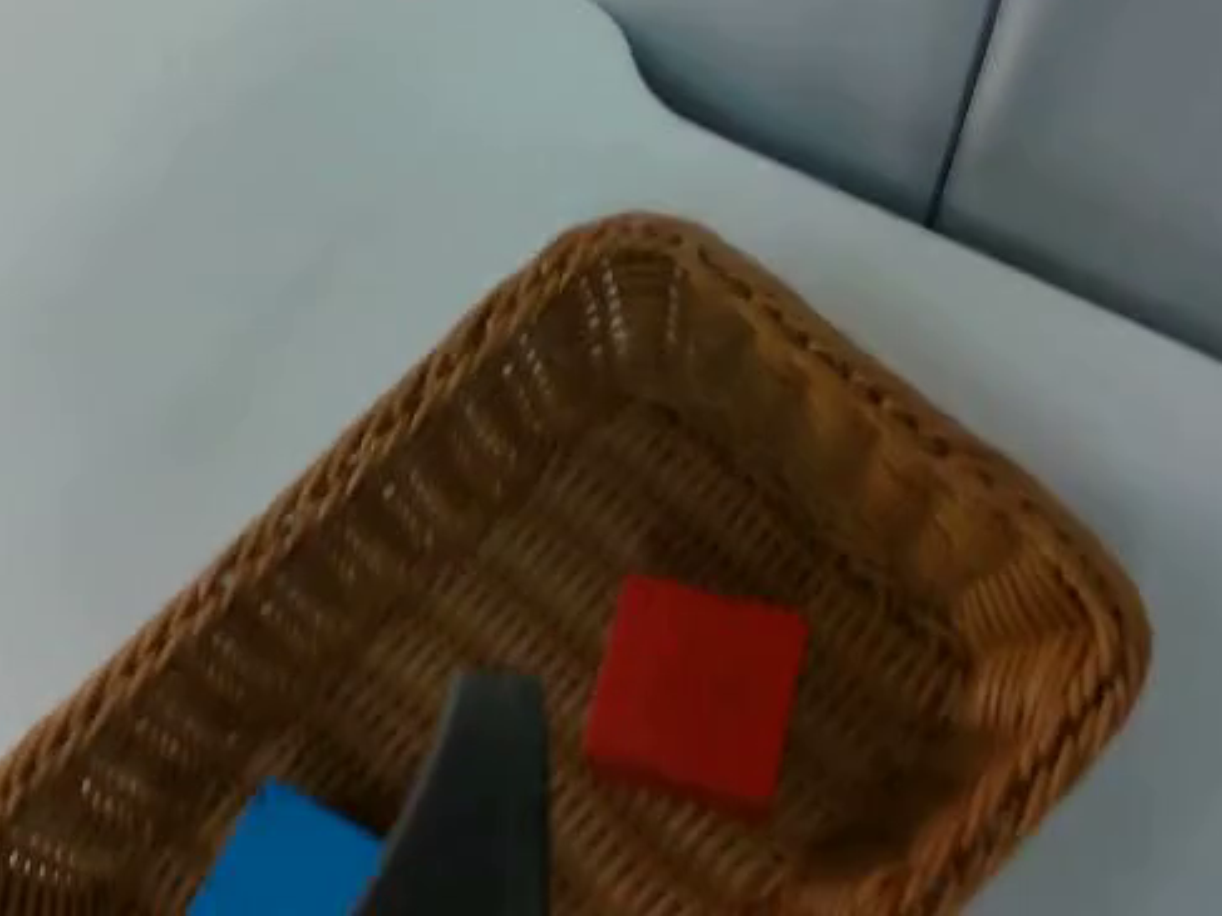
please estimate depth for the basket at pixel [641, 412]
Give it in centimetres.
47.5 cm or so.

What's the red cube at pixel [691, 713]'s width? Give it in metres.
Just about 0.048 m.

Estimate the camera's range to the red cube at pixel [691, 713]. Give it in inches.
Somewhere near 15.4 in.

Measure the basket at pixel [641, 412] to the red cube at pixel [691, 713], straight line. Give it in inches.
~4.4 in

